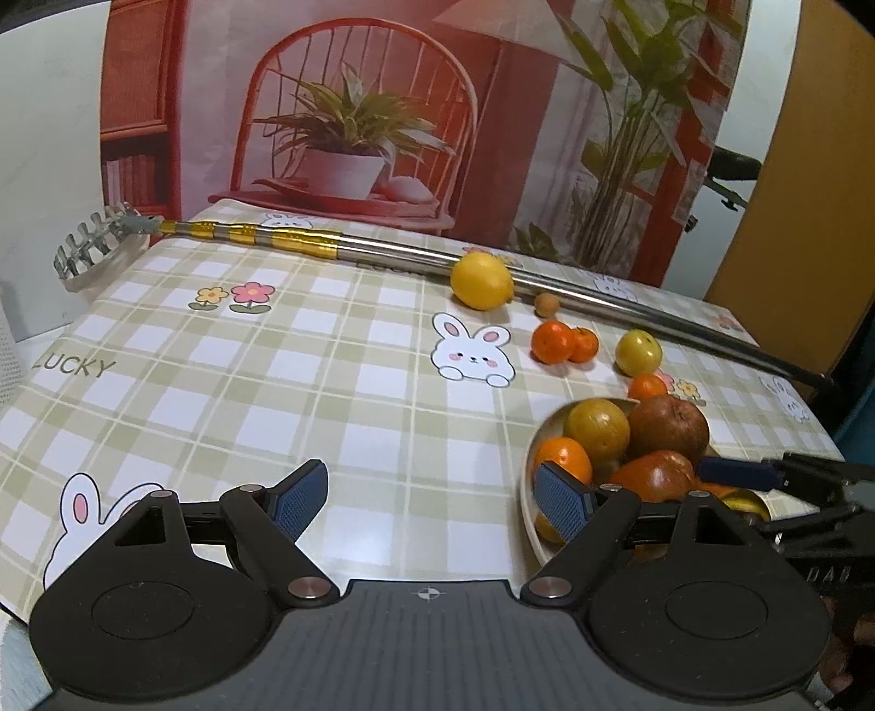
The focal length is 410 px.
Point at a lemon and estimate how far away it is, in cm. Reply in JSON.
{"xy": [481, 282], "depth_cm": 37.0}
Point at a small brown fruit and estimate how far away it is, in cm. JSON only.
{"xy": [545, 302], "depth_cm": 40.5}
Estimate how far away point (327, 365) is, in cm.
29.2
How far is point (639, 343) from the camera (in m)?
0.338
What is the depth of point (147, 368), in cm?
24.6
